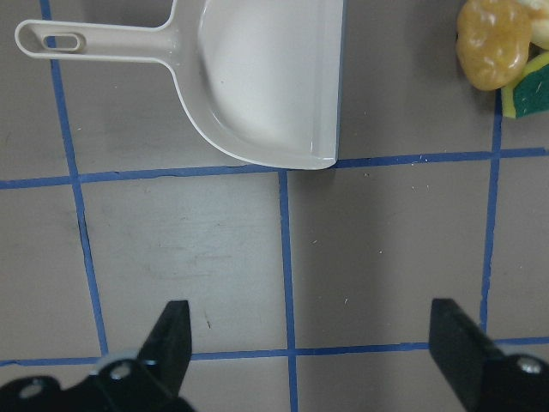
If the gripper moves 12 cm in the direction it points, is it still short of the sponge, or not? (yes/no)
Yes.
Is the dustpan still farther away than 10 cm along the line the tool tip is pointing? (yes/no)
Yes.
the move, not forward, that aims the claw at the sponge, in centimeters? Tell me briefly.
Move 23.0 cm to the right and 9.5 cm up.
